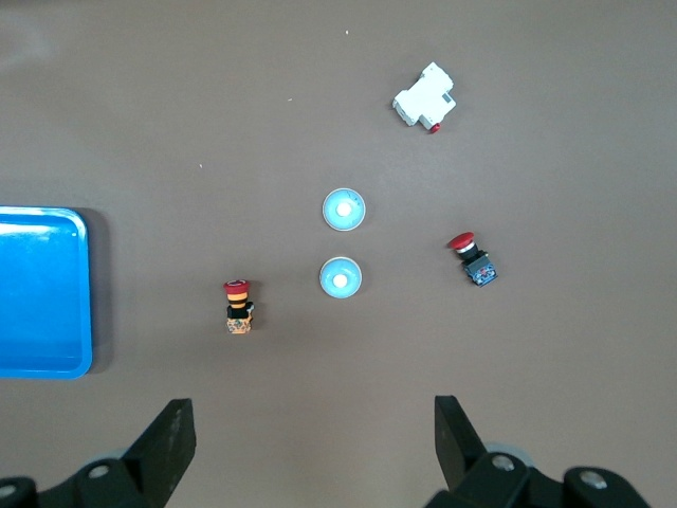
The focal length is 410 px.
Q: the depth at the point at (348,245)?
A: 630 mm
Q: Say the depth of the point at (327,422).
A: 662 mm
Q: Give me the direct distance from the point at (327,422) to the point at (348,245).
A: 291 mm
